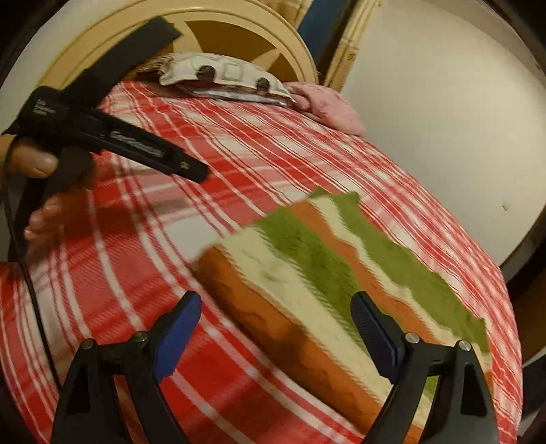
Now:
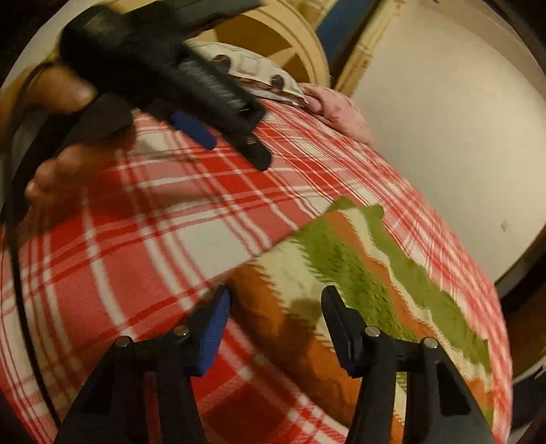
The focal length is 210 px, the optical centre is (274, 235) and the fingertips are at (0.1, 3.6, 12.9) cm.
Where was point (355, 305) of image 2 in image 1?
[313, 279]
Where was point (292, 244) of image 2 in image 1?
[252, 228]
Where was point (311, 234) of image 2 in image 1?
[272, 220]
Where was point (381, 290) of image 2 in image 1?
[344, 267]
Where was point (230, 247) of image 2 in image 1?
[205, 235]
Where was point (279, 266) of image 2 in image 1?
[238, 246]
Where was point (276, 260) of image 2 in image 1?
[236, 241]
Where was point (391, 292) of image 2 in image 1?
[359, 269]
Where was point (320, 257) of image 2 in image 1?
[280, 238]
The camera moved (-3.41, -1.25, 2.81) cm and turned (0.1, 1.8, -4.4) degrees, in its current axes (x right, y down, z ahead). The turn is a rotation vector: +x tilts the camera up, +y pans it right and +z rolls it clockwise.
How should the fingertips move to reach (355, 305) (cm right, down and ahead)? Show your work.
In image 1: (313, 279)
Lens distortion: too large to triangulate
Depth by eye ≈ 13.8 cm
Right of the camera ≈ 5.8 cm
Down from the camera ≈ 5.0 cm
Offset = (right, down, depth) − fingertips = (5.8, 5.0, 13.8) − (0.1, 3.6, 12.9) = (5.7, 1.4, 0.9) cm
Between the fingers? no
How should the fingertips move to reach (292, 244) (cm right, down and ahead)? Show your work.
In image 1: (252, 228)
Lens distortion: small
Without the rotation = (252, 228) rotated by (-0.1, -1.8, 4.4) degrees = (246, 226)
Disparity in x = 246 − 292 = -46 px
Pixels from centre = 246 − 274 = -28 px
Depth = (focal length × move right − pixels from centre × move ahead) / disparity = (210 × (-3.41) − (-28) × 2.81) / (-46) = (-716.1 − (-78.68)) / (-46) = -637.42 / (-46) = 13.9 cm
Right of the camera = (x − centre x) × depth / focal length = (292 − 274) × 13.9 / 210 = 1.2 cm
Down from the camera = (y − centre y) × depth / focal length = (244 − 235) × 13.9 / 210 = 0.6 cm
Offset = (right, down, depth) − fingertips = (1.2, 0.6, 13.9) − (0.1, 3.6, 12.9) = (1.1, -3.0, 1.0) cm
Between the fingers? no
